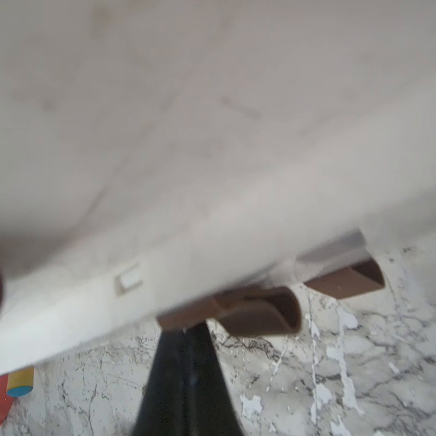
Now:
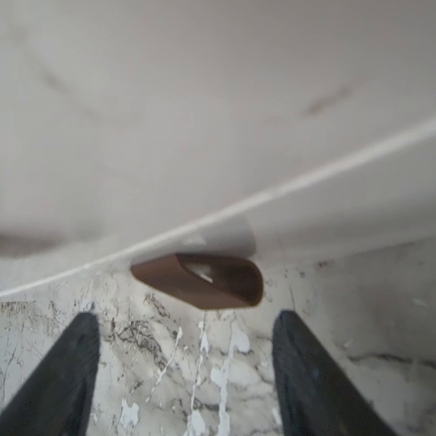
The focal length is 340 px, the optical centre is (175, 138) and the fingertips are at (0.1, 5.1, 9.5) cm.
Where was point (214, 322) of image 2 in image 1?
[320, 311]
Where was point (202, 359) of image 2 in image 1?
[315, 343]
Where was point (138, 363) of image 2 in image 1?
[250, 362]
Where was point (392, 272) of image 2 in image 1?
out of view
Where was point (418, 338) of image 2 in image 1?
out of view
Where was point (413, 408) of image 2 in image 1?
out of view
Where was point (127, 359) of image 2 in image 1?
[237, 361]
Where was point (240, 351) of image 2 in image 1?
[350, 328]
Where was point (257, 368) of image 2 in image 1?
[369, 337]
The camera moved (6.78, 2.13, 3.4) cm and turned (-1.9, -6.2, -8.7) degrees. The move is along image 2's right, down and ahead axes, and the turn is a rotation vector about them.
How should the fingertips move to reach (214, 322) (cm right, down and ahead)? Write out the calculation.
Match in image 1: (320, 311)
Lens distortion: small
With the camera's turn undone = (320, 311) rotated by (1.9, 6.2, 8.7) degrees = (334, 328)
Parallax in x = 334 - 214 = 120 px
Pixels from centre = 334 - 175 = 159 px
Depth = (focal length * move right - pixels from centre * move ahead) / parallax = (340 * 6.78 - 159 * 3.4) / 120 = (2305.2 - 540.6) / 120 = 1764.6 / 120 = 14.7 cm
Right of the camera: about 1.7 cm
Down from the camera: about 7.3 cm
From the fingertips = (right, down, depth) - fingertips = (1.7, 7.3, 14.7) - (0.1, 5.1, 9.5) = (1.6, 2.2, 5.2) cm
Would the fingertips close on that exact spot? no
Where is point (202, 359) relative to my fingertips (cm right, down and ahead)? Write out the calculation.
Match in image 1: (315, 343)
Lens distortion: small
With the camera's turn undone = (315, 343) rotated by (1.9, 6.2, 8.7) degrees = (323, 359)
Parallax in x = 323 - 202 = 121 px
Pixels from centre = 323 - 175 = 148 px
Depth = (focal length * move right - pixels from centre * move ahead) / parallax = (340 * 6.78 - 148 * 3.4) / 121 = (2305.2 - 503.2) / 121 = 1802 / 121 = 14.9 cm
Right of the camera: about 1.2 cm
Down from the camera: about 9.0 cm
From the fingertips = (right, down, depth) - fingertips = (1.2, 9.0, 14.9) - (0.1, 5.1, 9.5) = (1.1, 3.9, 5.4) cm
Would the fingertips close on that exact spot? no
